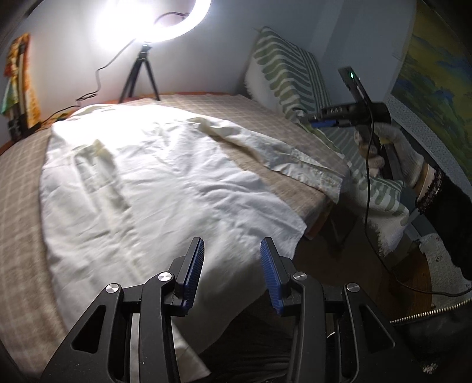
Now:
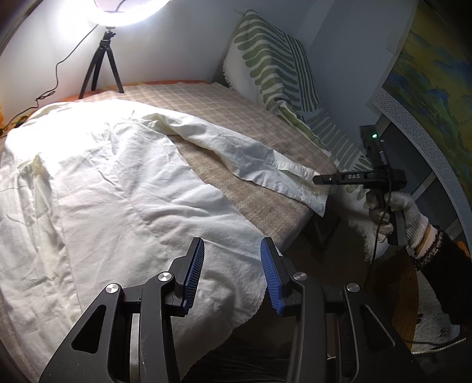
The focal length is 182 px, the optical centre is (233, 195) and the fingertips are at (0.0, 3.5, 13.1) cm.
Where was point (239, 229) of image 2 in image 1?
[273, 202]
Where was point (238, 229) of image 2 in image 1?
[272, 201]
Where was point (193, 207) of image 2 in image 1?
[237, 185]
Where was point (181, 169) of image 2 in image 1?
[224, 160]
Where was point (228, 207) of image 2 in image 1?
[263, 187]
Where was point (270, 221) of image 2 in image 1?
[295, 200]
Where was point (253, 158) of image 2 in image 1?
[281, 152]
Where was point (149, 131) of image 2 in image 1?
[194, 130]
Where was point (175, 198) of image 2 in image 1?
[222, 178]
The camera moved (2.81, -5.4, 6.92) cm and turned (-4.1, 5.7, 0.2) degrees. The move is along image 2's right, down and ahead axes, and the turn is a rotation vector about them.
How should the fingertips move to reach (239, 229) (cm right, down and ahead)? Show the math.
Match in image 1: (273, 202)
Lens distortion: small
Corrected for the turn = (273, 202) rotated by (4.1, -5.7, -0.2) degrees = (254, 189)
Disparity in y = 189 - 229 = -40 px
Pixels from centre = 189 - 195 = -6 px
Depth = (focal length * move down - pixels from centre * move ahead) / disparity = (182 * (-5.4) - (-6) * 6.92) / (-40) = (-982.8 - (-41.52)) / (-40) = -941.28 / (-40) = 23.5 cm
Right of the camera = (x - centre x) * depth / focal length = (239 - 233) * 23.5 / 182 = 0.8 cm
Down from the camera = (y - centre y) * depth / focal length = (229 - 195) * 23.5 / 182 = 4.4 cm
From the fingertips = (right, down, depth) - fingertips = (0.8, 4.4, 23.5) - (0.0, 3.5, 13.1) = (0.8, 0.9, 10.4) cm
Between the fingers? no
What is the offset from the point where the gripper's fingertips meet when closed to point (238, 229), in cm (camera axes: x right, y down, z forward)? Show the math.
Match in image 1: (272, 201)
Lens distortion: small
Corrected for the turn = (272, 201) rotated by (4.1, -5.7, -0.2) degrees = (253, 188)
Disparity in y = 188 - 229 = -41 px
Pixels from centre = 188 - 195 = -7 px
Depth = (focal length * move down - pixels from centre * move ahead) / disparity = (182 * (-5.4) - (-7) * 6.92) / (-41) = (-982.8 - (-48.44)) / (-41) = -934.36 / (-41) = 22.8 cm
Right of the camera = (x - centre x) * depth / focal length = (238 - 233) * 22.8 / 182 = 0.6 cm
Down from the camera = (y - centre y) * depth / focal length = (229 - 195) * 22.8 / 182 = 4.3 cm
From the fingertips = (right, down, depth) - fingertips = (0.6, 4.3, 22.8) - (0.0, 3.5, 13.1) = (0.6, 0.8, 9.7) cm
Between the fingers? no
